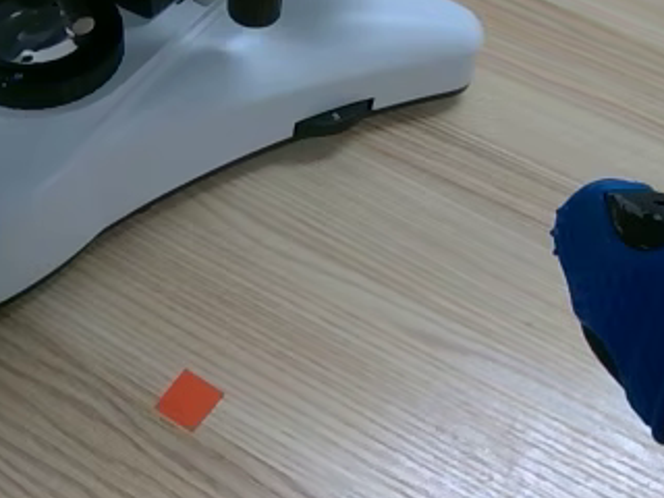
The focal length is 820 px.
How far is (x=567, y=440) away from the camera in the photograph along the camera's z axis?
12.71 inches

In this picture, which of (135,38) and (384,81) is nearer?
(135,38)

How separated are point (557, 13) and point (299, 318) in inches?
10.24

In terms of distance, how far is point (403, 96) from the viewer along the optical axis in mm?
396

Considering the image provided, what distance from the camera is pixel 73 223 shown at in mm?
311

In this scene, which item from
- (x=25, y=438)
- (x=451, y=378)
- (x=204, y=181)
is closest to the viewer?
(x=25, y=438)

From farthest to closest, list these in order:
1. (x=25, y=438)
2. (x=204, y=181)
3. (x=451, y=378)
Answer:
(x=204, y=181) → (x=451, y=378) → (x=25, y=438)

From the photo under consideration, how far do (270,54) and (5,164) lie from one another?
0.12 metres

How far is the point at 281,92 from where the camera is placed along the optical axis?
350 millimetres

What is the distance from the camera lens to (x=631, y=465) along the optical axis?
0.32 m

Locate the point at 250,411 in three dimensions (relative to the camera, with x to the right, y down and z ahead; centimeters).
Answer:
(-3.1, 6.2, 31.4)

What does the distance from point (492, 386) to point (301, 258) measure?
96mm

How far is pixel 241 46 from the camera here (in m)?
0.34

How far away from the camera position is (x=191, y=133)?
333 mm

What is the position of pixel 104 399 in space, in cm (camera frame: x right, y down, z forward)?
(-8.6, 5.7, 30.9)

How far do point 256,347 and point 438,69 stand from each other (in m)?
0.17

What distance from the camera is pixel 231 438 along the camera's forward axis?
307 millimetres

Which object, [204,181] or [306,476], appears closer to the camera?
[306,476]

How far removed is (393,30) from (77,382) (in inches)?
8.20

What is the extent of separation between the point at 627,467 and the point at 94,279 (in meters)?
0.23

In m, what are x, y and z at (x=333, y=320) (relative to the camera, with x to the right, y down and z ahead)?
(0.000, 0.029, 0.341)

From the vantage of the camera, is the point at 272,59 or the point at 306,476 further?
the point at 272,59

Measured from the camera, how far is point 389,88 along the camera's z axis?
387 millimetres
